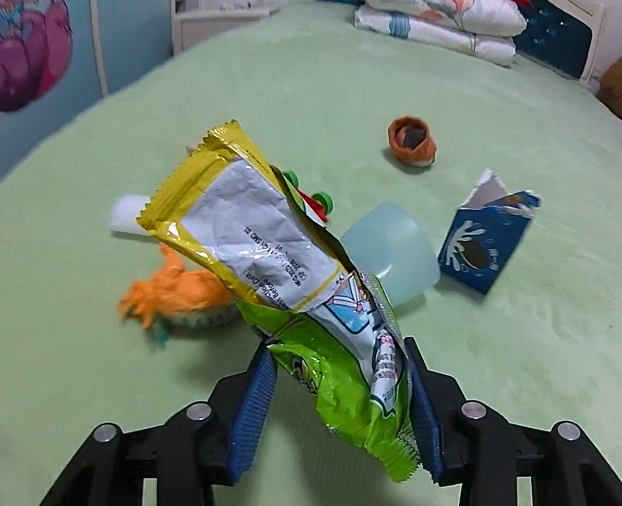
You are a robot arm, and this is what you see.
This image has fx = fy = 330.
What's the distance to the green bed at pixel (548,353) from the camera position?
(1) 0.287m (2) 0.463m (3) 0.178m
(3)
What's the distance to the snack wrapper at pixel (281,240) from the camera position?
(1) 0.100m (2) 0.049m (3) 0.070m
(1)
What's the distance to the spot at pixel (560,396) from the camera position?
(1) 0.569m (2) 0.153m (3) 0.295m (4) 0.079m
(2)
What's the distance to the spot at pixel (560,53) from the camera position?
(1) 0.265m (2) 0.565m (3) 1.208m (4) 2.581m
(3)
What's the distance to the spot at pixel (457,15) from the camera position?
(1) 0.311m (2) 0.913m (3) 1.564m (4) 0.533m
(2)
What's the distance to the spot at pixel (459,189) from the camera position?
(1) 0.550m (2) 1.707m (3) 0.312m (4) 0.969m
(3)
